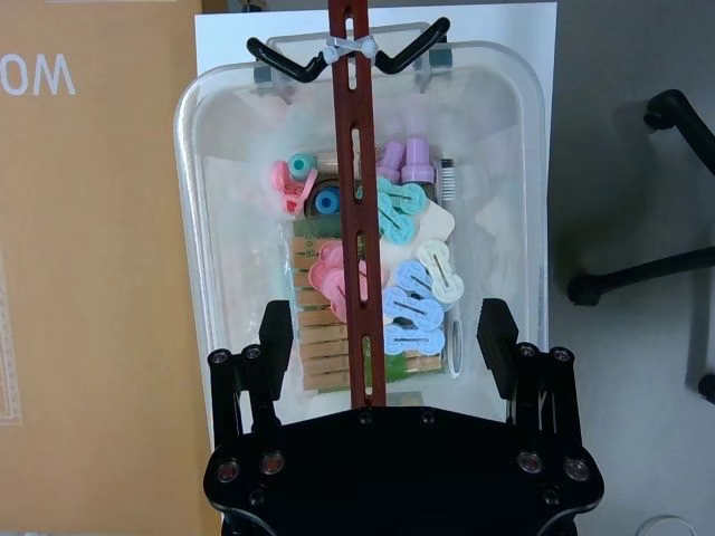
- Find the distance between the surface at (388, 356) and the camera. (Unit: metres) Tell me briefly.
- The distance between the lens and the surface at (388, 356) is 0.39 m.
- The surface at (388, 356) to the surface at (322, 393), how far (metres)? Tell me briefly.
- The Euclidean distance from the surface at (388, 356) to the surface at (322, 393) measures 0.07 m.
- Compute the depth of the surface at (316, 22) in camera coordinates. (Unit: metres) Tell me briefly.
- The z-distance from the camera to the surface at (316, 22) is 0.37 m.
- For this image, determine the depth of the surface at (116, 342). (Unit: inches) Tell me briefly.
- From the lens, the surface at (116, 342) is about 18 in away.
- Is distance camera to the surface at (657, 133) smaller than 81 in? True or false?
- True
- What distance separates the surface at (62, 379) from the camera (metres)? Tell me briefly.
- The range from the camera to the surface at (62, 379) is 0.47 m.
